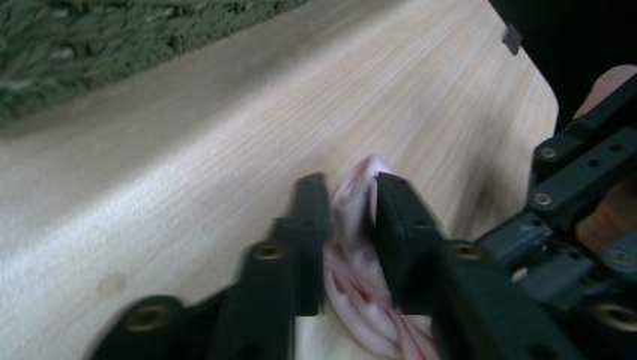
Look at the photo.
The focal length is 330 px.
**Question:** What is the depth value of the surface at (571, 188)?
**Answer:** 98 millimeters

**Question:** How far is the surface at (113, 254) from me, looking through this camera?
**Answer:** 87 millimeters

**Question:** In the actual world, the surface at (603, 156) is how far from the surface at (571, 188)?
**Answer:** 15 millimeters

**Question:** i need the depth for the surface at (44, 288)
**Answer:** 77 millimeters

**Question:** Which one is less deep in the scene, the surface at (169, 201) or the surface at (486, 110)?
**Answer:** the surface at (169, 201)

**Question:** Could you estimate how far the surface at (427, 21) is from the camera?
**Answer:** 234 millimeters

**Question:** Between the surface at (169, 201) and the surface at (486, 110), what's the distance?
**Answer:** 227 millimeters

